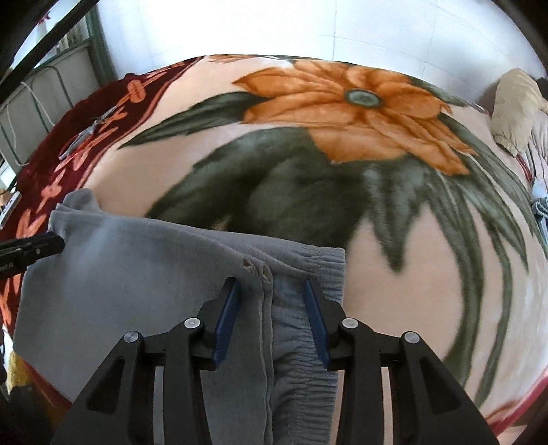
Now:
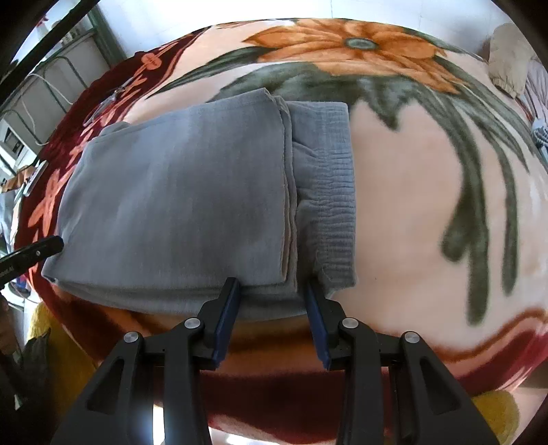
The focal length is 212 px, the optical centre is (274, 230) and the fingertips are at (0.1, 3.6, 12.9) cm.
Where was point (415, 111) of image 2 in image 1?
[427, 228]
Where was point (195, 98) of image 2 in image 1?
[163, 171]
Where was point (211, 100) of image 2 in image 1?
[180, 186]
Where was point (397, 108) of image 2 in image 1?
[407, 228]
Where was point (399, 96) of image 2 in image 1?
[410, 202]
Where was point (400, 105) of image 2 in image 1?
[410, 220]
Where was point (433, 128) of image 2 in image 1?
[443, 256]
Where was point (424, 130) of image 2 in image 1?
[433, 263]
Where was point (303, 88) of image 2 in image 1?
[294, 186]
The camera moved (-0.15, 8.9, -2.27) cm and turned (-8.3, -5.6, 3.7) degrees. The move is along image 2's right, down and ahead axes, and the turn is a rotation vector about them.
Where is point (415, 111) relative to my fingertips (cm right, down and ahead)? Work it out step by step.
Match in image 1: (427, 228)
Lens distortion: too large to triangulate
Depth by eye ≈ 15.0 cm
Right of the camera ≈ 14.1 cm
Down from the camera ≈ -11.9 cm
Offset = (right, down, depth) − fingertips = (14.1, -11.9, 15.0) − (0.1, 3.6, 12.9) = (14.0, -15.5, 2.1) cm
Between the fingers? no
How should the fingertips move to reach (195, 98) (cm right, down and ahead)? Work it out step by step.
Match in image 1: (163, 171)
Lens distortion: too large to triangulate
Depth by eye ≈ 22.4 cm
Right of the camera ≈ -10.3 cm
Down from the camera ≈ -17.4 cm
Offset = (right, down, depth) − fingertips = (-10.3, -17.4, 22.4) − (0.1, 3.6, 12.9) = (-10.4, -21.0, 9.5) cm
Between the fingers? no
